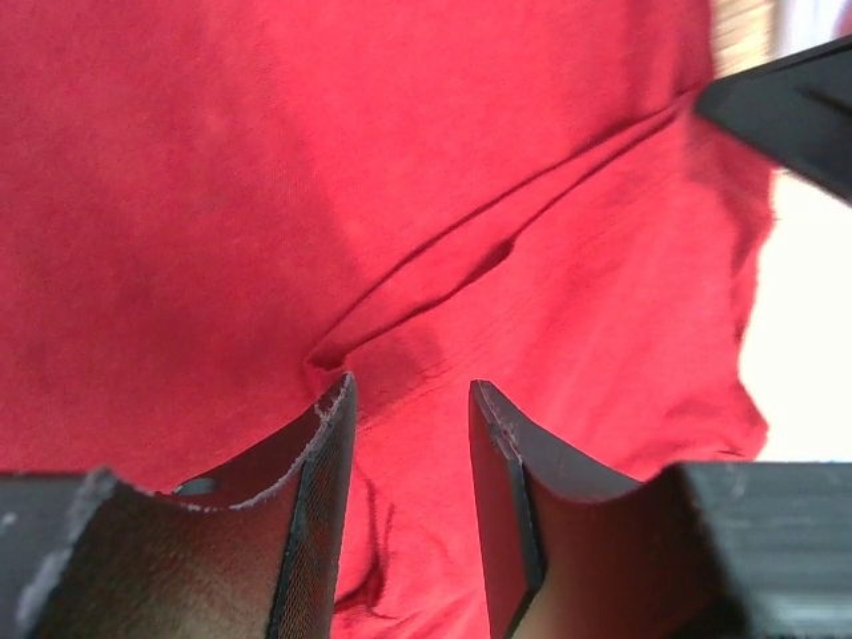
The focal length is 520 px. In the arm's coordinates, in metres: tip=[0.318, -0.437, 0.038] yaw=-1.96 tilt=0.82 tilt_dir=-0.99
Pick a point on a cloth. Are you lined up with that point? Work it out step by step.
Cloth: pixel (400, 308)
Going straight down, the gripper lands at: (392, 372)
Gap right in the image ~ 0.004 m
Gap up in the image ~ 0.020 m
Image right, in the arm's axes = (cos(yaw), sin(yaw)) = (cos(-1.96), sin(-1.96)) = (-0.379, -0.925)
Image up, in the arm's axes = (-sin(yaw), cos(yaw)) = (0.925, -0.379)
Move = gap right * image right + gap up * image up = 0.004 * (-0.379, -0.925) + 0.020 * (0.925, -0.379) = (0.017, -0.011) m
Target = tip + move = (0.318, -0.437) + (0.017, -0.011) = (0.335, -0.448) m
Length of the move = sqrt(0.017**2 + (-0.011)**2) = 0.02025 m
Lined up (within 0.02 m)? 0.02025 >= 0.02, so no
